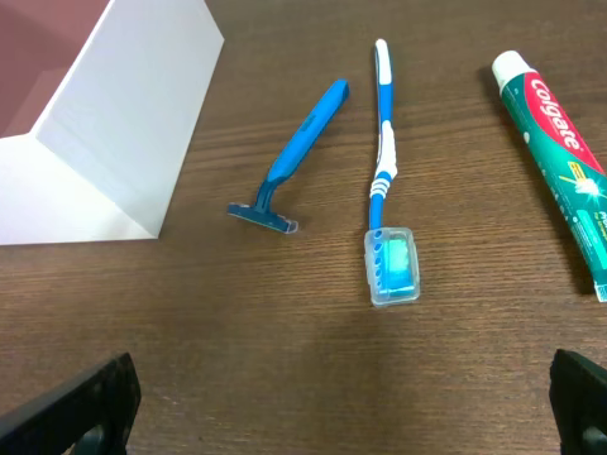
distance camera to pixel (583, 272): 17.2 cm
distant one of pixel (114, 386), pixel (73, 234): Pixel (73, 234)
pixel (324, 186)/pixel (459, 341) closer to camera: Pixel (459, 341)
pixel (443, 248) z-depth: 19.8 cm
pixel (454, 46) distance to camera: 26.8 cm
